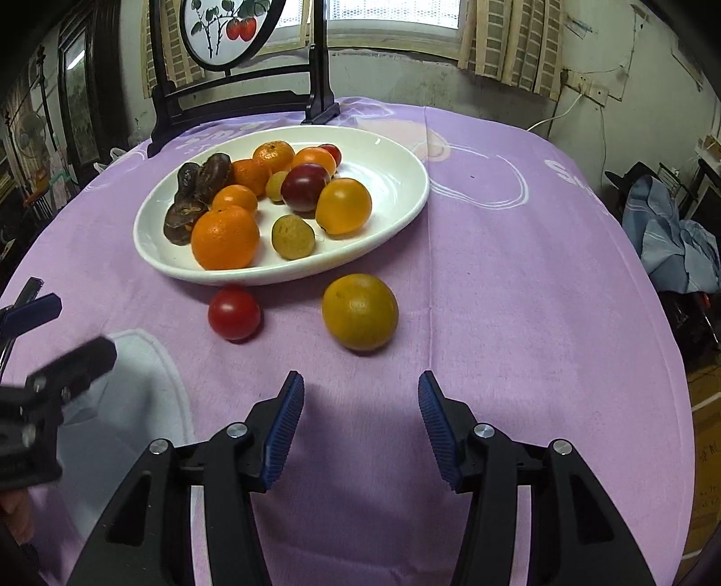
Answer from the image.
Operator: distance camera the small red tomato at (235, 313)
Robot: approx. 13.3cm
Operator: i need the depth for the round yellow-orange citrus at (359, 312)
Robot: approx. 12.6cm
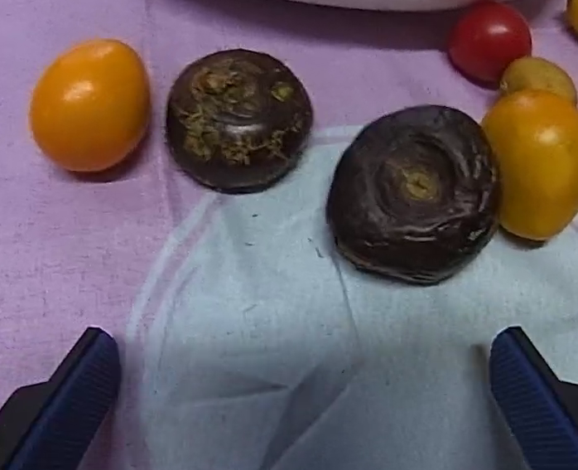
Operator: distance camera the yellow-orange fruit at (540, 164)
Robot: approx. 12.2cm
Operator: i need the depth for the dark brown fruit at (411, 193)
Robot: approx. 11.3cm
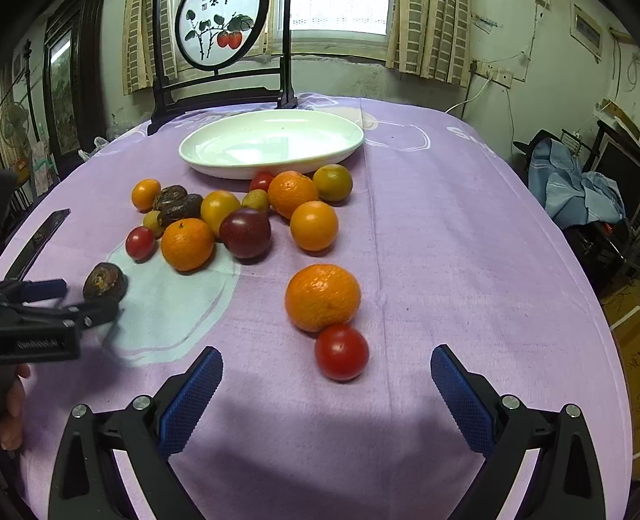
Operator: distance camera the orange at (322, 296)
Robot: approx. 13.2cm
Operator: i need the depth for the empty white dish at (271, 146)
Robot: approx. 34.8cm
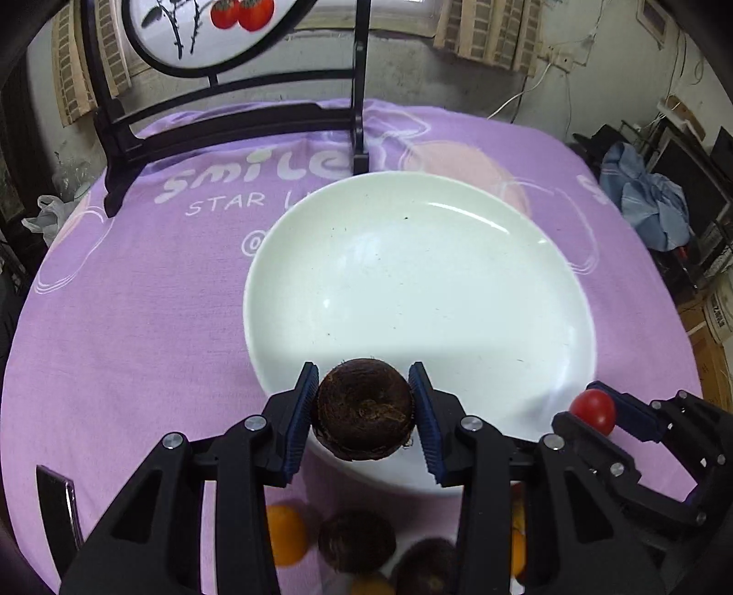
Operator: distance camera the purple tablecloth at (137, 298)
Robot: approx. 18.8cm
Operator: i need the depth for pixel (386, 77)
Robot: approx. 70.9cm
